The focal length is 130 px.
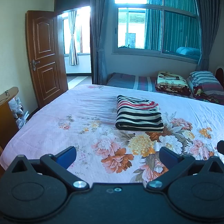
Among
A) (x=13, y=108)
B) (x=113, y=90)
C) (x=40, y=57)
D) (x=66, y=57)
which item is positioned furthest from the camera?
(x=66, y=57)

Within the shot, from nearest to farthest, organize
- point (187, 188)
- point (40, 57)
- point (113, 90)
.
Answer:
point (187, 188) → point (113, 90) → point (40, 57)

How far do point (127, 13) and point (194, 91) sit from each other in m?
2.354

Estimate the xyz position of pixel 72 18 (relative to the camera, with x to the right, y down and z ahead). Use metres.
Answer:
(-1.319, -3.051, 3.180)

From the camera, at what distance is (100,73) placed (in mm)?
2252

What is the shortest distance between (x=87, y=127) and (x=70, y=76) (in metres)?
3.812

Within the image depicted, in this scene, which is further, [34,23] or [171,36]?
[171,36]

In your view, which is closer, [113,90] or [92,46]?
[113,90]

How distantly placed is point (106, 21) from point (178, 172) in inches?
93.98

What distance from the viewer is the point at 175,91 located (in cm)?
157.1

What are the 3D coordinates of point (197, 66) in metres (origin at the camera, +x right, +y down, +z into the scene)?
(1.554, -0.869, 1.854)

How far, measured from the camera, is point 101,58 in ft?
7.013

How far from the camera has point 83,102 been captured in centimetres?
78.1

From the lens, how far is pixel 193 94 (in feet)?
5.039

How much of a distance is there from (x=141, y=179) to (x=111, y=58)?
2.214 meters

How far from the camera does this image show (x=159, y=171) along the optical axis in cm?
37.5

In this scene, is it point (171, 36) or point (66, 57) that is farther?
point (66, 57)

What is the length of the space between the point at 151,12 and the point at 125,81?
196.3 cm

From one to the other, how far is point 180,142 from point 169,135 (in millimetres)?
61

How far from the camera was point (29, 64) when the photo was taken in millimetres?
1776

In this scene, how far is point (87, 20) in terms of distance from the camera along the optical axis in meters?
3.271

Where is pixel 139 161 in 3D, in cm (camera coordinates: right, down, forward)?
(9.6, 17.5, 42.0)

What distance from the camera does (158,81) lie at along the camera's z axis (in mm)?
1662
